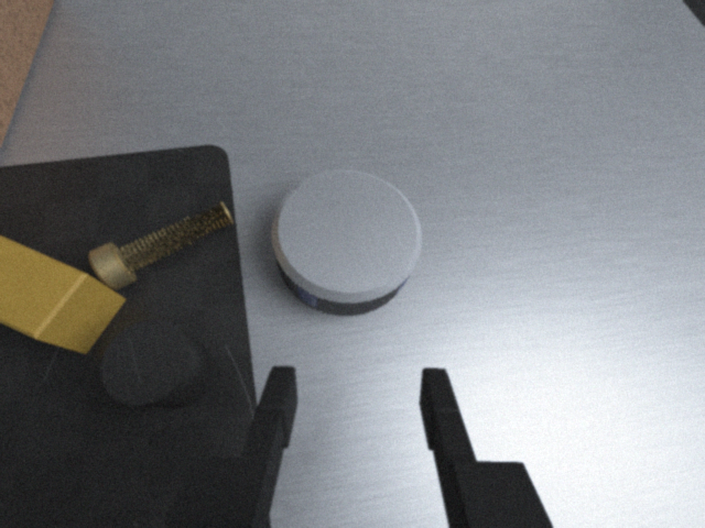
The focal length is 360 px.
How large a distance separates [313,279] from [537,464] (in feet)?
0.51

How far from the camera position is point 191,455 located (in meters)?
0.18

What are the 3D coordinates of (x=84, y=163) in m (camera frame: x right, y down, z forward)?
(-0.179, -0.067, 0.239)

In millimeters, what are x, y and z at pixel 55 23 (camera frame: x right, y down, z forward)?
(-243, -197, 293)

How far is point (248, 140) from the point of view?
26.1 centimetres

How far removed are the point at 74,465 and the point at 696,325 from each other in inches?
14.40

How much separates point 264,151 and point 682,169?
0.33 m

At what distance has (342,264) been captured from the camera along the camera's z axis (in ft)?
0.62

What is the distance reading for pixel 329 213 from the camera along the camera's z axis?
7.92 inches

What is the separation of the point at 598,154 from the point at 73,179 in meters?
0.38

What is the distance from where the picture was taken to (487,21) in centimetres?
34.6

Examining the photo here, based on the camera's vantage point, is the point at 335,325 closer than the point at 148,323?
No

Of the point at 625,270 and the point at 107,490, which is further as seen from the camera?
the point at 625,270

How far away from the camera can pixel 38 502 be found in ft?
0.54

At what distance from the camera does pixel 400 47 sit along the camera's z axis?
1.045 feet

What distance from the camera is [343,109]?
0.28 m

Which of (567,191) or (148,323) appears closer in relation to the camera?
(148,323)

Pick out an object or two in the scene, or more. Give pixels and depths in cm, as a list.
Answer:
- bolt [152,248]: 20.1 cm
- can [345,242]: 19.5 cm
- block [52,298]: 16.2 cm
